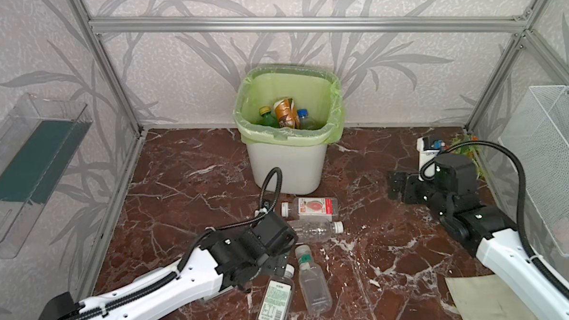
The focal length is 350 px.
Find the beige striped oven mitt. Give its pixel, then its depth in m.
(476, 299), 0.856 m
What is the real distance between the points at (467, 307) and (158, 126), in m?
1.104
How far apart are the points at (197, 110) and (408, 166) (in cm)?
74.2
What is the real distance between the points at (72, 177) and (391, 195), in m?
0.814
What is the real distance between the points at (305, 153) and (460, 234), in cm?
44.7
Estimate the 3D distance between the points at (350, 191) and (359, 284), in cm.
28.8
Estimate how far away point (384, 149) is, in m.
1.189
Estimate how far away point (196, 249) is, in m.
0.537
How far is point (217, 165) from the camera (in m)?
1.132
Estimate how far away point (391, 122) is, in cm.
128.9
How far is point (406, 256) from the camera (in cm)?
93.8
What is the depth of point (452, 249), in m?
0.955
